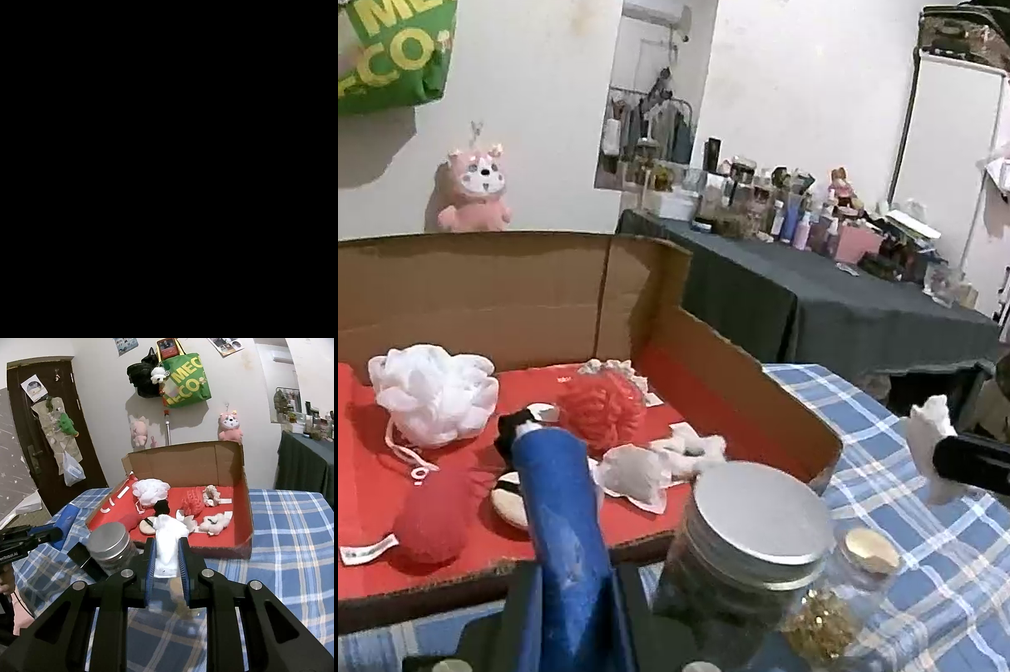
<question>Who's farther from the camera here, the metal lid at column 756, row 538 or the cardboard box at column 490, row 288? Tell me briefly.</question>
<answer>The cardboard box is further away.</answer>
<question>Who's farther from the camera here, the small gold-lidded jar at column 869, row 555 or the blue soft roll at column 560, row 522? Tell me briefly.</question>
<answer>The small gold-lidded jar is further away.</answer>
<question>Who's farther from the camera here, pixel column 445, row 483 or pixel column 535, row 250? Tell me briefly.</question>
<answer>Pixel column 535, row 250 is further away.</answer>
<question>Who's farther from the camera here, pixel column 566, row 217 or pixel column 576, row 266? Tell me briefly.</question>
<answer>Pixel column 566, row 217 is further away.</answer>
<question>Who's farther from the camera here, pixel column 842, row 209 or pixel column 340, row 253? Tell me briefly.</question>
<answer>Pixel column 842, row 209 is further away.</answer>
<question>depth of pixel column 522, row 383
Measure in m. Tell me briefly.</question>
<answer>Looks like 0.460m.</answer>
